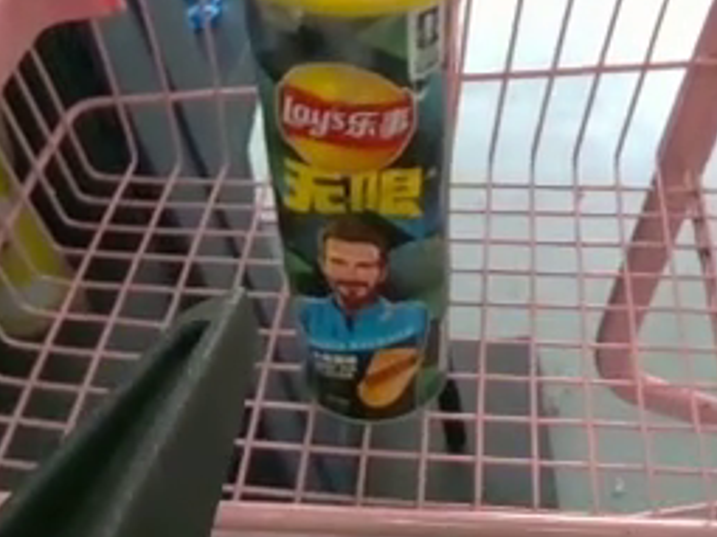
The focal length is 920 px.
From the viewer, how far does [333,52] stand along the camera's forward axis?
0.280m

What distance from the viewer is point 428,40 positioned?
0.925ft

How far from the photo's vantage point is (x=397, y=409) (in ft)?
1.306

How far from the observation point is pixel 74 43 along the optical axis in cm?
52.2

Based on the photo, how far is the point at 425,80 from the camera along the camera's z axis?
0.290m

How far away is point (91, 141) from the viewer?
54.6cm

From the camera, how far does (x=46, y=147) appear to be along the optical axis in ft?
1.636

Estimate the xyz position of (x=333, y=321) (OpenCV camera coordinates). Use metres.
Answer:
(-0.008, 0.021, 0.366)

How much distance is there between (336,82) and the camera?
287 millimetres

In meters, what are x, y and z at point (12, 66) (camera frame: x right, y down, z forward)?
(-0.152, -0.090, 0.461)

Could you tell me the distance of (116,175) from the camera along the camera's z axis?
0.561 metres
